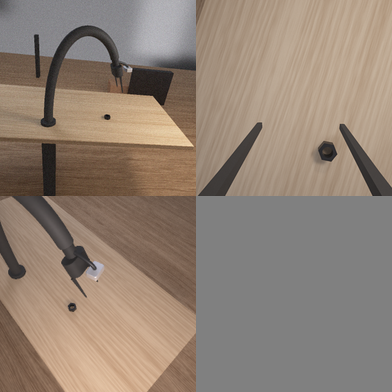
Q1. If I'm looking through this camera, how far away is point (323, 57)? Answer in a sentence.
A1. It's about 12.8 inches away.

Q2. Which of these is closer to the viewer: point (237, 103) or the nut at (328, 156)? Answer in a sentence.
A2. The nearer one is the nut at (328, 156).

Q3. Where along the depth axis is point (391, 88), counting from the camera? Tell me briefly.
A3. Depth: 11.6 inches.

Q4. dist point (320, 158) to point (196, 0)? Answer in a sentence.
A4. My estimate is 64.3 inches.

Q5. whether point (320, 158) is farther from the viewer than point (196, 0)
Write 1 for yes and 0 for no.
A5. 0

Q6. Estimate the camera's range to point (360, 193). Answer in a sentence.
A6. It's 11.5 inches away.

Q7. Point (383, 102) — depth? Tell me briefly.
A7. Maybe 11.6 inches.

